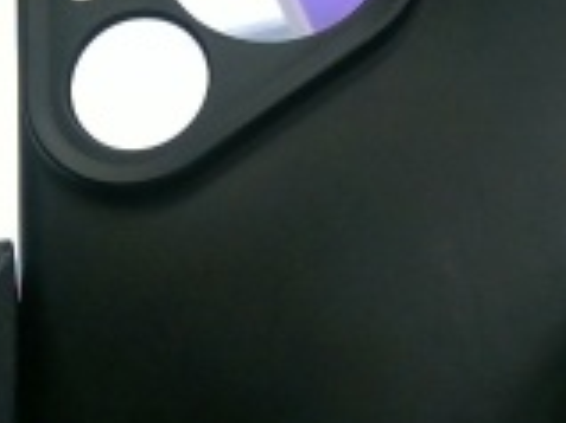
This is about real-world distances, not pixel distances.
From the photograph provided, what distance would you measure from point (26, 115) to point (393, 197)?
0.047m

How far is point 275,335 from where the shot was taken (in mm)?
93

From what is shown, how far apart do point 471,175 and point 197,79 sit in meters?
0.282

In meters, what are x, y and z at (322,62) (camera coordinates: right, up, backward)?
(0.005, 0.018, -0.097)

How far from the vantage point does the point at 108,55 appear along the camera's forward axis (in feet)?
1.203

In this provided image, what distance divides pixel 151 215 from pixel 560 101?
0.171 ft

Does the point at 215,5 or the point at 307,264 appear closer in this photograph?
the point at 307,264

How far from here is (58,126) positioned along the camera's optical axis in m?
0.097

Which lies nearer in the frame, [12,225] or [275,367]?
[275,367]

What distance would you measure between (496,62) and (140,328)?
0.055 metres

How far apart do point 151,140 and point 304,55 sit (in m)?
0.230

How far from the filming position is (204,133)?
0.096m

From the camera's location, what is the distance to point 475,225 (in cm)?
9.5

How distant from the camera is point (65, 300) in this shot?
0.309ft

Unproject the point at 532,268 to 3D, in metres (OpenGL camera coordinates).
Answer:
(0.030, -0.007, -0.094)

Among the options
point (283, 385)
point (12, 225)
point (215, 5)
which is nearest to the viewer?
point (283, 385)

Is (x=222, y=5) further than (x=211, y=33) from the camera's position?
Yes

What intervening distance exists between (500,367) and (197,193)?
0.042 meters

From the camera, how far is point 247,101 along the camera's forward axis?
0.097 meters

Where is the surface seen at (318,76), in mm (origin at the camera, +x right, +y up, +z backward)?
(4, 16, -97)

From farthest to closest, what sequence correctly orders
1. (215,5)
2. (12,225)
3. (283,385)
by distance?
1. (215,5)
2. (12,225)
3. (283,385)

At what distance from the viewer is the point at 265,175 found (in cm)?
9.6

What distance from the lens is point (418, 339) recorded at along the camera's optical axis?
0.093 meters
